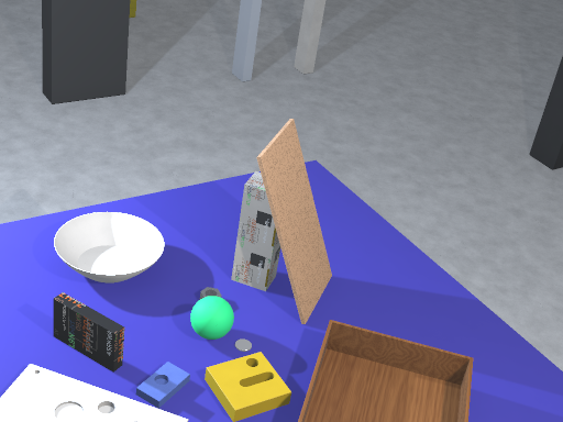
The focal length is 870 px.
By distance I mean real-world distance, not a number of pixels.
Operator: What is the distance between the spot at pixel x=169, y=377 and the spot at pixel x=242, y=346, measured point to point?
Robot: ~11.9 cm
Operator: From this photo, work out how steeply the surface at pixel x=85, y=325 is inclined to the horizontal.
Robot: ~90°
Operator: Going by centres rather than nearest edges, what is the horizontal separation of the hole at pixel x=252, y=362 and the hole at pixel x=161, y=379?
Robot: ~11.5 cm
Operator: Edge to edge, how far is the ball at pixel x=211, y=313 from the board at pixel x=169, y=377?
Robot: ~6.1 cm
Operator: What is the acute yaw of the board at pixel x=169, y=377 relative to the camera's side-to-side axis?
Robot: ~58°
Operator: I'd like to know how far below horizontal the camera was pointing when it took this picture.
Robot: ~33°
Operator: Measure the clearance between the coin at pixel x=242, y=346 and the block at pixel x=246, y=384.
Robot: ~2.5 cm
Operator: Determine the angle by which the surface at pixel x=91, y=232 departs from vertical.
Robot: ~43°
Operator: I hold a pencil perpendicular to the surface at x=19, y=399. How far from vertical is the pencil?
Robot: ~0°
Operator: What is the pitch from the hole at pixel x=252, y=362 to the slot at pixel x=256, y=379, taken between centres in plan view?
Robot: ~3.0 cm
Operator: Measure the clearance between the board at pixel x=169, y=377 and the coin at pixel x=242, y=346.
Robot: ~8.8 cm
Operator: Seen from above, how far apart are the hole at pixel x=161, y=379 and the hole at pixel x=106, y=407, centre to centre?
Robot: ~7.8 cm
